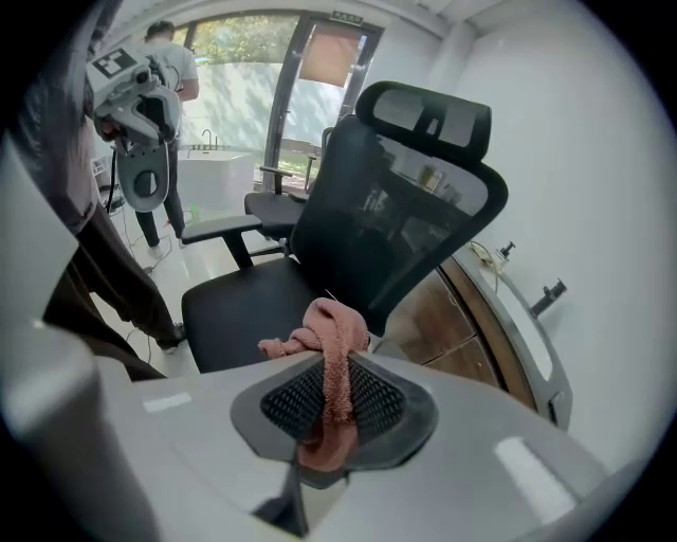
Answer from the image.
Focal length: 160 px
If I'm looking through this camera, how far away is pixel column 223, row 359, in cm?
roughly 32.2 cm
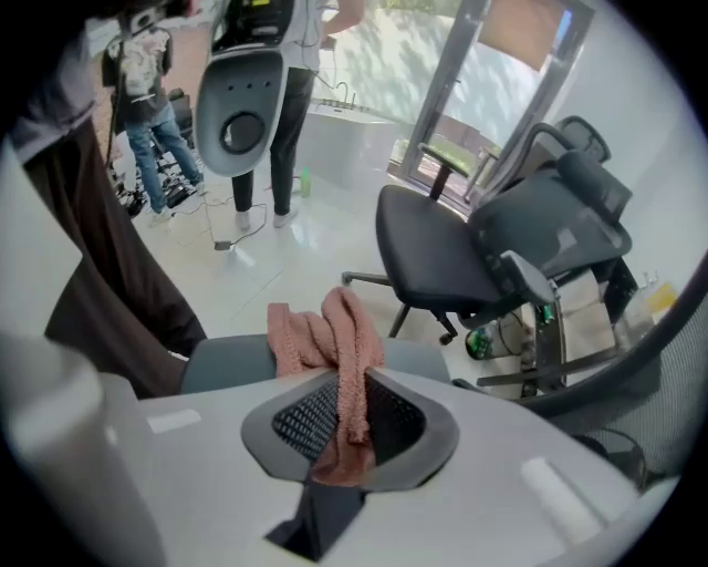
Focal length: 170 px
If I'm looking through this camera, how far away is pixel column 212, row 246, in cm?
roughly 85.6 cm
